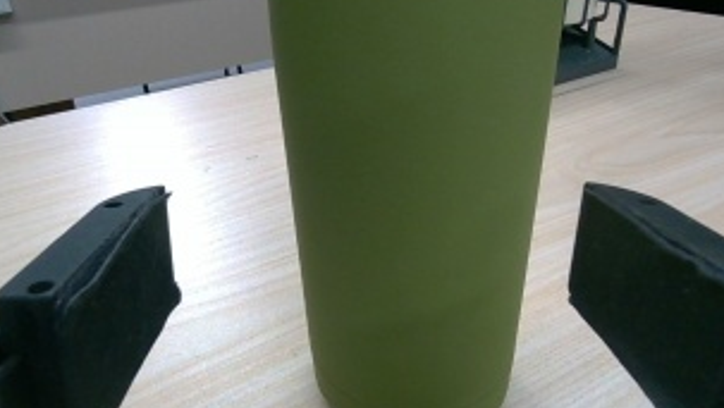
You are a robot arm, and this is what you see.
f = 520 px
(1) how far apart the spot at pixel column 500, row 132 and the bottle at column 416, row 163
Solution: 2.0 cm
(2) Given 30 cm, is the bottle at column 416, row 163 nearer the camera than that?
(a) Yes (b) No
Solution: a
(3) What's the camera depth reading for the spot at pixel column 247, row 282?
(a) 14.9 cm (b) 8.6 cm (c) 25.6 cm
Solution: c
